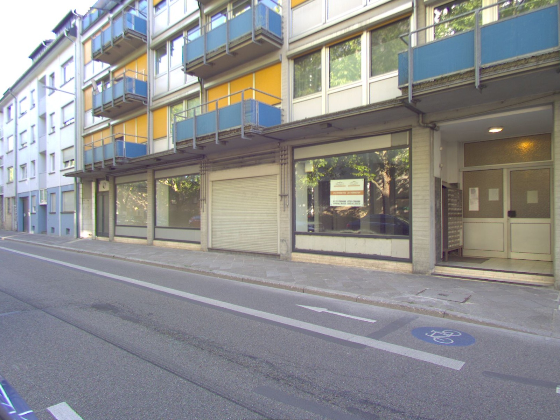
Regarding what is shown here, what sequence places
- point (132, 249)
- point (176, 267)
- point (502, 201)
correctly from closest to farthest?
point (502, 201) < point (176, 267) < point (132, 249)

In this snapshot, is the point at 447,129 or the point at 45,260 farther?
the point at 45,260

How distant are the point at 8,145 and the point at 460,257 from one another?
4046cm

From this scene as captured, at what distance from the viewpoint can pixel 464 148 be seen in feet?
31.5

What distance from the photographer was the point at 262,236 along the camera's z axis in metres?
11.3

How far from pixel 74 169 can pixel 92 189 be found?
2470 mm

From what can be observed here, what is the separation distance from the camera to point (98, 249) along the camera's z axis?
15.3 metres

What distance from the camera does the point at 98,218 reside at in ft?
64.3

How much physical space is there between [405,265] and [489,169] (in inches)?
140

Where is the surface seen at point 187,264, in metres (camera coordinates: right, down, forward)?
(-2.80, 1.60, 10.56)

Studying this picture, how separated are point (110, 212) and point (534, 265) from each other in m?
18.0

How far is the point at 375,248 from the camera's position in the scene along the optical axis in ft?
28.7

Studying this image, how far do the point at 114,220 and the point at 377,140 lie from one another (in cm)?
1480

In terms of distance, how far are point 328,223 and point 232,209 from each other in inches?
333

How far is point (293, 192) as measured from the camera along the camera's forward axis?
10382 mm

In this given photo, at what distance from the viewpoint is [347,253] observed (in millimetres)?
9281

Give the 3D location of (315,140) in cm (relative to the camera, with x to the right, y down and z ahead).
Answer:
(98, -190, 979)

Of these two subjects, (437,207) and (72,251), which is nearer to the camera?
(437,207)

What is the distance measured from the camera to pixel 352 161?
409 inches

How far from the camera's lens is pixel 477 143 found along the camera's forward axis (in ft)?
31.0

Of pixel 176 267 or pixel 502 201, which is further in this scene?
pixel 176 267

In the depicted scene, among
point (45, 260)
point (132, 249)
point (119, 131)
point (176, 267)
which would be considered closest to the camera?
point (176, 267)

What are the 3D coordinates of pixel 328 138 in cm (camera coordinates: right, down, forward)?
(130, -189, 950)
